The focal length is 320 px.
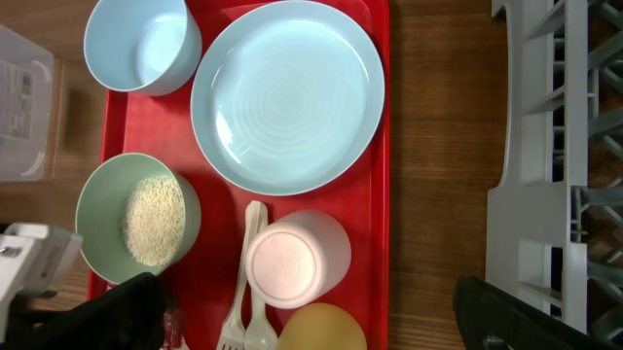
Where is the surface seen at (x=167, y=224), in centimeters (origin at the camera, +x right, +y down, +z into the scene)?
(-14.0, 5.0, 31.3)

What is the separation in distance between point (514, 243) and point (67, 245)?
301mm

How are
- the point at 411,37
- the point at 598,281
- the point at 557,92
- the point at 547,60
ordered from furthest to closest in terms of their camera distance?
the point at 411,37 → the point at 598,281 → the point at 547,60 → the point at 557,92

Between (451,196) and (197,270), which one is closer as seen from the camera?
(451,196)

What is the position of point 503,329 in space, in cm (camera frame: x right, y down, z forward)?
(4.6, 3.6, 7.3)

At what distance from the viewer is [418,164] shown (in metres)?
0.279

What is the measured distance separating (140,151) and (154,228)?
0.295 ft

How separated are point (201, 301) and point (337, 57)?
0.889ft

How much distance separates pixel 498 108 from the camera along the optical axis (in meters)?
0.270

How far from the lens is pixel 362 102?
0.290 metres

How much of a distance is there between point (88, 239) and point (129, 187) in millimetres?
62

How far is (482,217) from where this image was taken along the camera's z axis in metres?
0.264

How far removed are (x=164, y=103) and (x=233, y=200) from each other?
13.6 cm

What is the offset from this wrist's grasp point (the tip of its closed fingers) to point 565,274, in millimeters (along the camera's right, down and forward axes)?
(131, 16, 64)

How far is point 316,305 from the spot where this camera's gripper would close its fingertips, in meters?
0.200

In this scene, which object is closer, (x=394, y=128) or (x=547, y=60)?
(x=547, y=60)

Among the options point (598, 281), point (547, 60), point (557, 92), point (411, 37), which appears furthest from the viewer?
point (411, 37)

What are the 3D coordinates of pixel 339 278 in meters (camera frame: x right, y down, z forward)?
(0.024, 0.083, 0.250)

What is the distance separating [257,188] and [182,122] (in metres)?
0.118

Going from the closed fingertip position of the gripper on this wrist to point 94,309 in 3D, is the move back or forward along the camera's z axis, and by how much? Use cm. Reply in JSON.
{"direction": "back", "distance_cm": 2.8}

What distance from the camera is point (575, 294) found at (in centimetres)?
15.6

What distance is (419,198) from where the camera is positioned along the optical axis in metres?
0.276

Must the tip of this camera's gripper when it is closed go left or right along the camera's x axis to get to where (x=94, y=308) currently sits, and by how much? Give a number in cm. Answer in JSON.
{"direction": "left", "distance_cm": 4.6}

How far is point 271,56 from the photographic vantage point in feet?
1.038

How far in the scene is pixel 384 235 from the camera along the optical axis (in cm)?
26.4

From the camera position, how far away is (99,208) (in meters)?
0.310

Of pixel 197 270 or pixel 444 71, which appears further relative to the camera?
pixel 197 270
